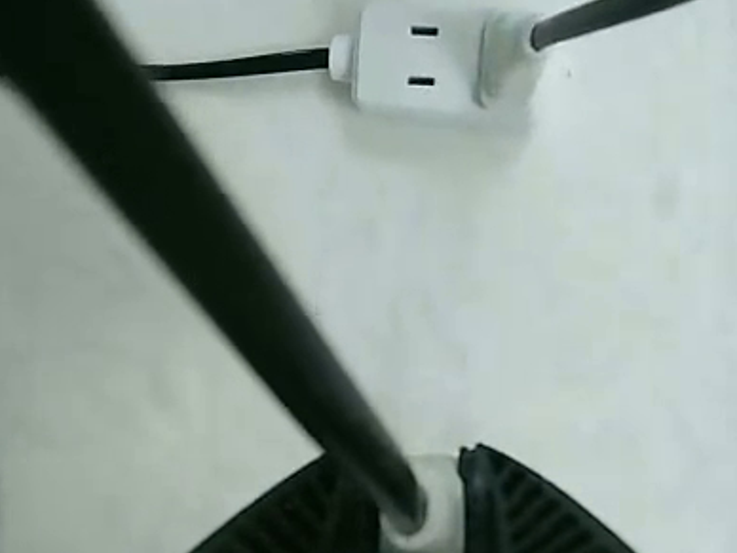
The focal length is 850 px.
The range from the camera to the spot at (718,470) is 23.4 cm.
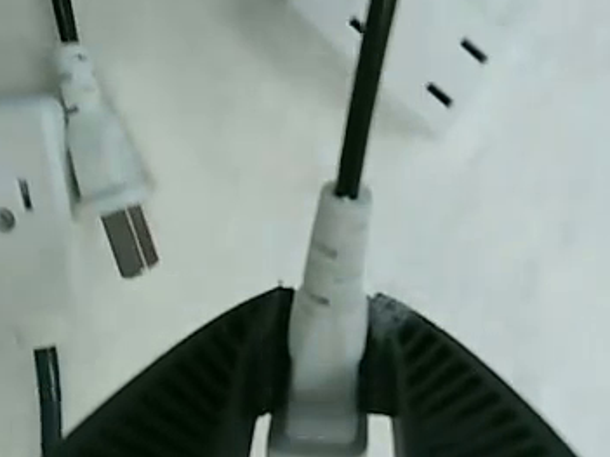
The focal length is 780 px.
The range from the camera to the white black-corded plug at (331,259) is 11.7 cm.
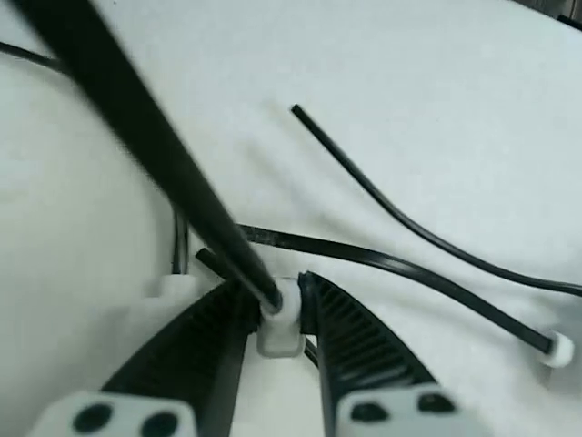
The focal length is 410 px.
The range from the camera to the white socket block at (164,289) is 13.5 cm.
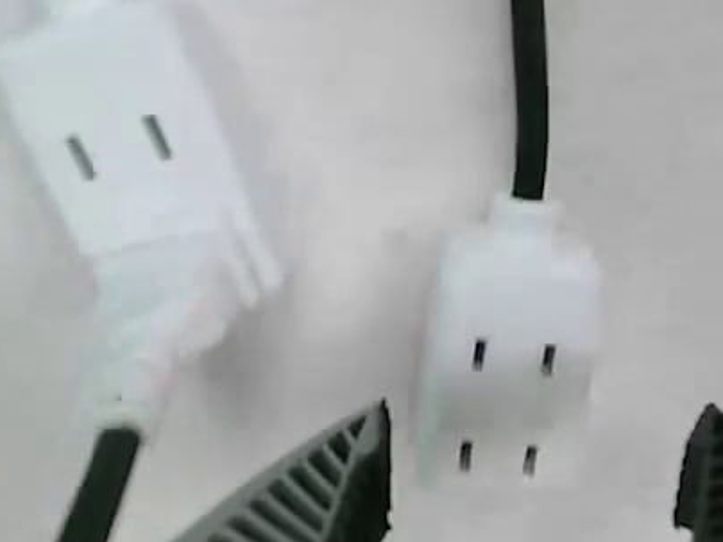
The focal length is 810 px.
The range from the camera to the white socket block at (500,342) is 14.5 cm.
